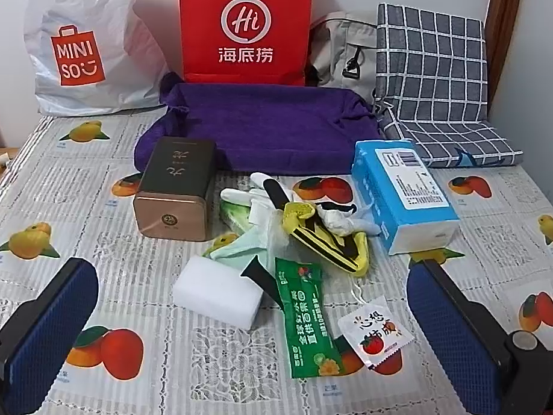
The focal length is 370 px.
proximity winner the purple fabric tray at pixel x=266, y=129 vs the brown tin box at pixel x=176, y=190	brown tin box
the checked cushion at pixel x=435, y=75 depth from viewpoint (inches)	24
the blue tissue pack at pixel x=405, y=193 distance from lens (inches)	16
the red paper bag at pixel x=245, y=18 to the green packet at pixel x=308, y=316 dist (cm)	48
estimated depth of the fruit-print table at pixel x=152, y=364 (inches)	11
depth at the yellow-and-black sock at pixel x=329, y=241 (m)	0.37
